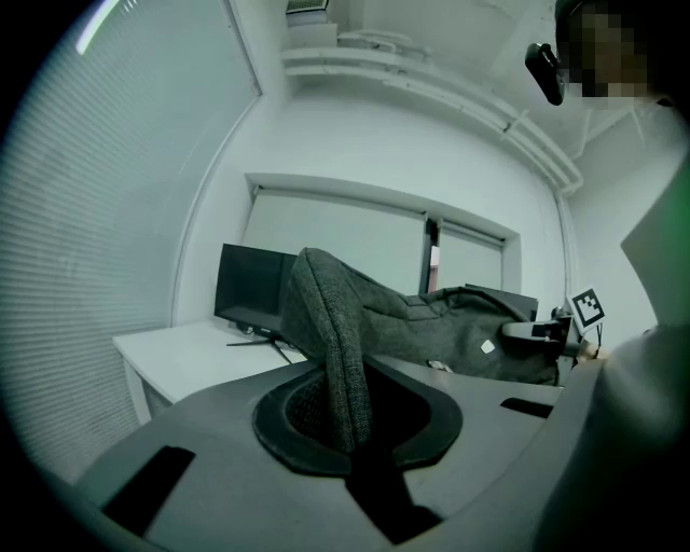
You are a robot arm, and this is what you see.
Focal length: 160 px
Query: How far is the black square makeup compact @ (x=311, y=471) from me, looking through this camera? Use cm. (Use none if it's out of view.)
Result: none
